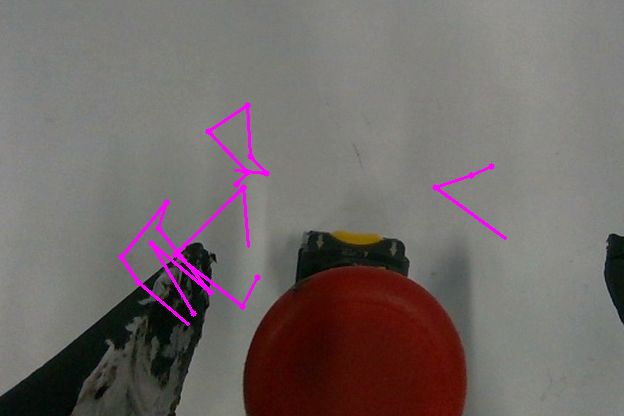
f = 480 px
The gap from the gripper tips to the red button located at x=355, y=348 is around 2.3 cm.
